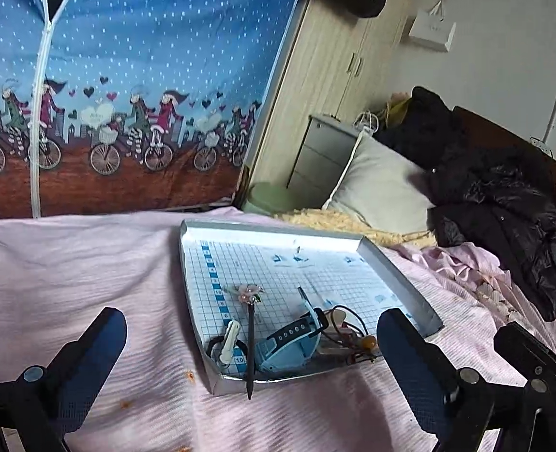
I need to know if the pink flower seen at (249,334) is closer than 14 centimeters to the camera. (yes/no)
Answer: No
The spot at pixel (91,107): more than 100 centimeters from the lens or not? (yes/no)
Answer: No
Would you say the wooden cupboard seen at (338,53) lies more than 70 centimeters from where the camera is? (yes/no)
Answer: Yes
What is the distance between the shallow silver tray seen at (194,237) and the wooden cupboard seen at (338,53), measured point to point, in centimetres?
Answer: Close to 111.8 centimeters.
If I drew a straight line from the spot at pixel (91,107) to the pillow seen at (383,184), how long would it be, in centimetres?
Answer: Straight line: 87.2 centimeters.
